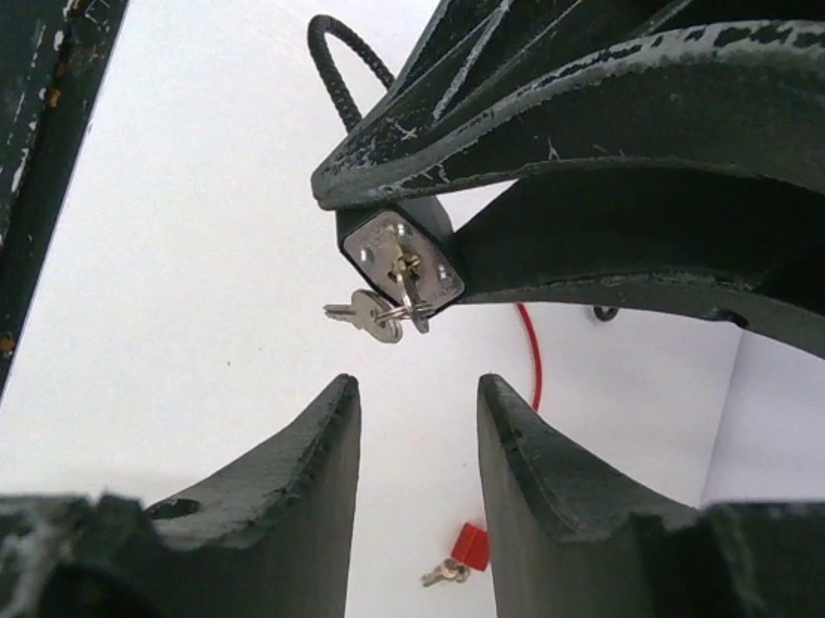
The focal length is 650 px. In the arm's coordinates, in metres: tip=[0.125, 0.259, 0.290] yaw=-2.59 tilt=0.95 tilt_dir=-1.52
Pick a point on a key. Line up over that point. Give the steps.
Key: at (359, 314)
Spot straight below the gripper: (158, 303)
Gap right in the image ≈ -0.008 m (measured in the arm's xy plane; from this camera angle, the point appears right of the landing spot)
Gap up in the image ≈ 0.016 m
Image right, in the arm's axes = (cos(yaw), sin(yaw)) = (cos(-2.59), sin(-2.59)) = (-0.852, -0.524)
Image up, in the arm's axes = (-sin(yaw), cos(yaw)) = (0.524, -0.852)
Move = gap right · image right + gap up · image up = -0.008 · (-0.852, -0.524) + 0.016 · (0.524, -0.852) = (0.015, -0.009) m
Goal = tip + move = (0.125, 0.259) + (0.015, -0.009) = (0.140, 0.250) m
Distance to move = √(0.015² + (-0.009)²) = 0.017 m
Already lined up (within 0.02 m)? 0.017 < 0.02, so yes
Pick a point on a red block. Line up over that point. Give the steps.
Red block: at (468, 554)
Spot straight below the gripper: (158, 303)
Gap right in the image ≈ 0.230 m
Gap up in the image ≈ -0.220 m
Image right, in the arm's axes = (cos(yaw), sin(yaw)) = (cos(-2.59), sin(-2.59)) = (-0.852, -0.524)
Image up, in the arm's axes = (-sin(yaw), cos(yaw)) = (0.524, -0.852)
Move = gap right · image right + gap up · image up = 0.230 · (-0.852, -0.524) + (-0.220) · (0.524, -0.852) = (-0.311, 0.067) m
Goal = tip + move = (0.125, 0.259) + (-0.311, 0.067) = (-0.186, 0.326) m
Distance to move = √((-0.311)² + 0.067²) = 0.318 m
Already lined up (within 0.02 m)? 0.318 ≥ 0.02, so no
